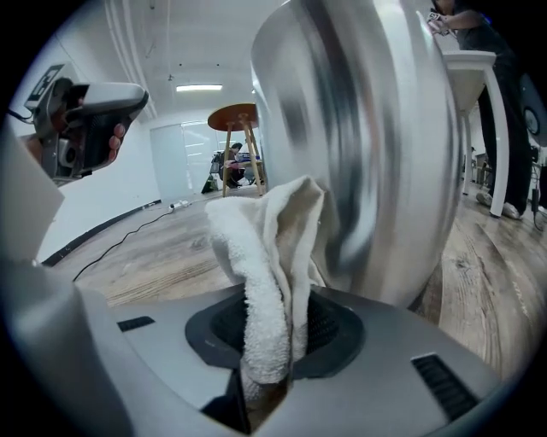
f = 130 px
Distance of pixel (190, 240) from the lens? 0.36 m
Distance of pixel (211, 121) from the lens? 0.88 m
Distance of pixel (251, 136) from the lens? 1.08 m
Distance of pixel (176, 166) from the lens? 3.34 m
Distance of pixel (185, 189) from the lens? 3.69 m
Distance of pixel (226, 140) from the lens? 3.93 m
the depth at pixel (198, 107)? 3.08 m
In the actual world, pixel (251, 136) is how far from pixel (176, 166)? 3.79 m
